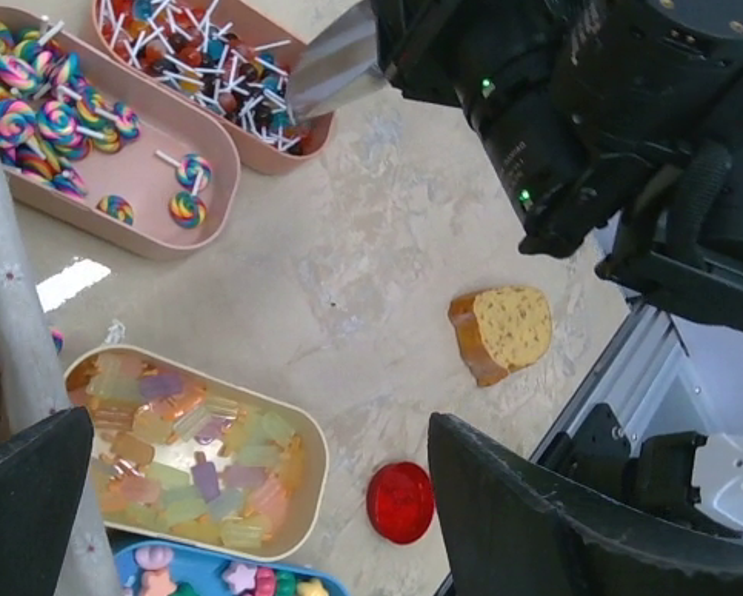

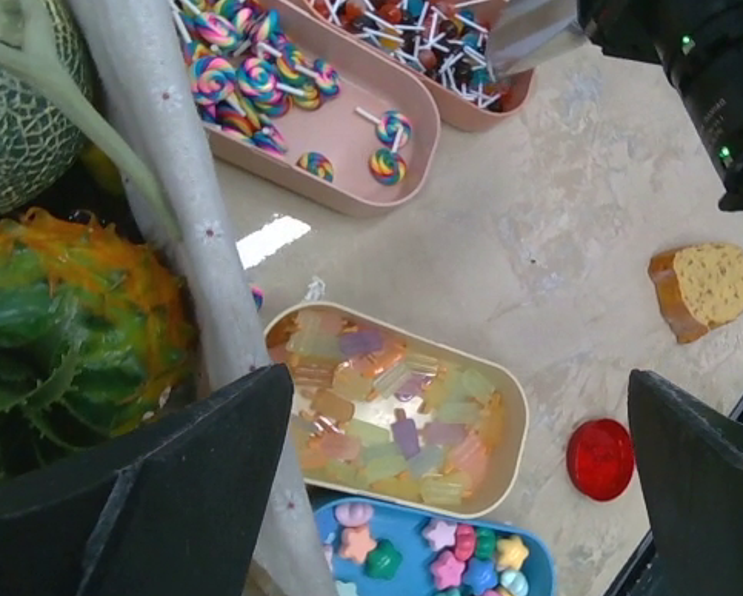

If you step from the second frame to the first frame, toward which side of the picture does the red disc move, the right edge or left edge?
Left edge.
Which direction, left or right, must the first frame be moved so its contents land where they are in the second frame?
Right.
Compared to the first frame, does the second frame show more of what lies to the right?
No.
